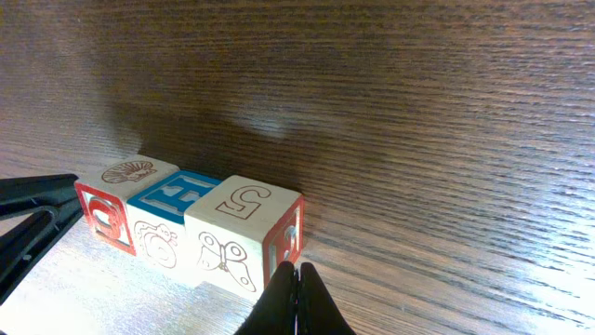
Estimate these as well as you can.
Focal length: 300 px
For the surface at (311, 72) versus the surface at (561, 107), the deeper object is the surface at (311, 72).
The surface at (390, 137) is at a depth of 89 millimeters.
From the lens, the surface at (509, 97) is about 73 millimeters away.
